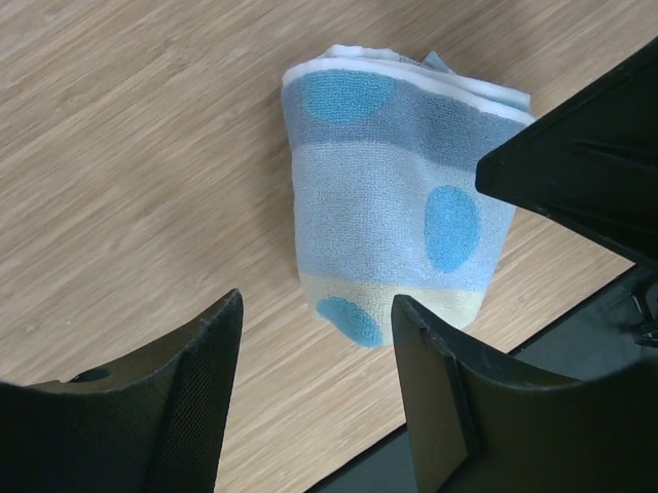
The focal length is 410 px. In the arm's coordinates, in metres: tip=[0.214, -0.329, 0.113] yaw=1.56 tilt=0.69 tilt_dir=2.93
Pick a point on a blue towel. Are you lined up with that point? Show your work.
Blue towel: pixel (392, 130)
Where the gripper would land if lowered vertically: (305, 266)
Gap right in the picture ≈ 0.040 m
Gap up in the picture ≈ 0.063 m
Picture right, in the arm's axes = (cos(yaw), sin(yaw)) = (cos(1.56), sin(1.56)) = (0.011, 1.000)
Picture up, in the arm's axes = (-sin(yaw), cos(yaw)) = (-1.000, 0.011)
Move = gap right × picture right + gap up × picture up = 0.040 × (0.011, 1.000) + 0.063 × (-1.000, 0.011) = (-0.063, 0.041) m
Goal = tip + move = (0.214, -0.329) + (-0.063, 0.041) = (0.151, -0.288) m
Length of the move = √((-0.063)² + 0.041²) = 0.075 m
Lined up (within 0.02 m)? 0.075 ≥ 0.02, so no
